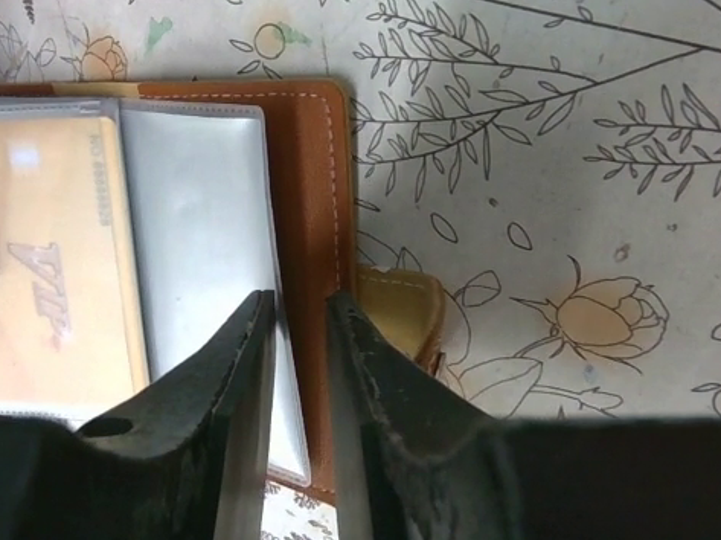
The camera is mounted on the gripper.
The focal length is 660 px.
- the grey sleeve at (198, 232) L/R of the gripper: Left
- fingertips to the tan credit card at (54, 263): 76 mm
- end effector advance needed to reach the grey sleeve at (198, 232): 22 mm
